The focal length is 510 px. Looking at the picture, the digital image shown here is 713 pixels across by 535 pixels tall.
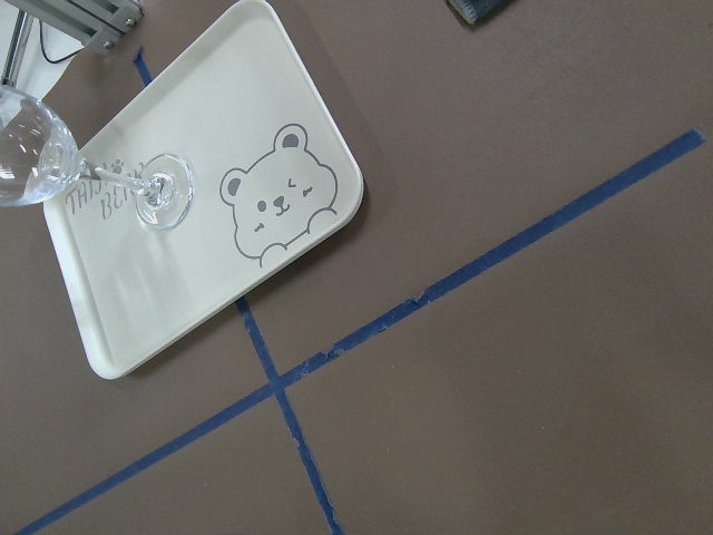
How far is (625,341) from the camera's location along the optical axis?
0.978 ft

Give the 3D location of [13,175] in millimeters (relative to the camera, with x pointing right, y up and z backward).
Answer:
(-225, 59, -335)

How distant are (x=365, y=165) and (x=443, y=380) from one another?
0.537 feet

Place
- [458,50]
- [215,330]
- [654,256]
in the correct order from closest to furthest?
[654,256]
[458,50]
[215,330]

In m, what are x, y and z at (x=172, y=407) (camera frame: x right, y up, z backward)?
(-0.159, -0.121, -0.440)

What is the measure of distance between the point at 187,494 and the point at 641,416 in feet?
1.129

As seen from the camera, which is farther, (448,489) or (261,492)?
(261,492)

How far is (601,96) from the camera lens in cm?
31.6

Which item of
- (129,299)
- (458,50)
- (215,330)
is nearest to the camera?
(458,50)

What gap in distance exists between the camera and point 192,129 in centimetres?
45.6

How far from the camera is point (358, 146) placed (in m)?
0.385

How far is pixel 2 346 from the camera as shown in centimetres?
55.0

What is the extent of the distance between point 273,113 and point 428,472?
295 mm

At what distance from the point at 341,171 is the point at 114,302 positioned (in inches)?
10.09

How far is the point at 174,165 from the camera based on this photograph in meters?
0.457

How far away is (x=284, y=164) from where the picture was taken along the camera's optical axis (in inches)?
16.14

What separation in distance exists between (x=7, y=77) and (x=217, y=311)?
23.21 inches

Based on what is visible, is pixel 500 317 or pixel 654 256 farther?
pixel 500 317

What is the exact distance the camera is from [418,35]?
37.2 centimetres

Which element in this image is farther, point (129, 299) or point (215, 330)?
point (129, 299)

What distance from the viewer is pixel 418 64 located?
1.215ft

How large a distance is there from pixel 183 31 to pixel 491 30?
28.5cm

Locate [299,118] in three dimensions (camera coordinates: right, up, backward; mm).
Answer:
(-46, 116, -408)
